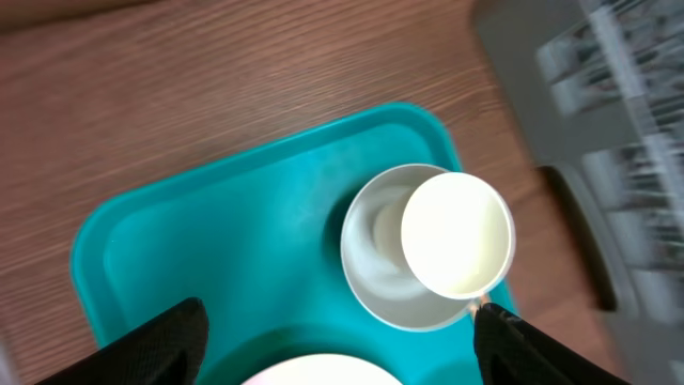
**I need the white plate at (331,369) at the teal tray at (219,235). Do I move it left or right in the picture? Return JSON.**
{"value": "left"}

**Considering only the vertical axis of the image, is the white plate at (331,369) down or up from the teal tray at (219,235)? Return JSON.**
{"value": "down"}

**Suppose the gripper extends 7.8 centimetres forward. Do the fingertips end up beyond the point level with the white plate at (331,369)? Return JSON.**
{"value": false}

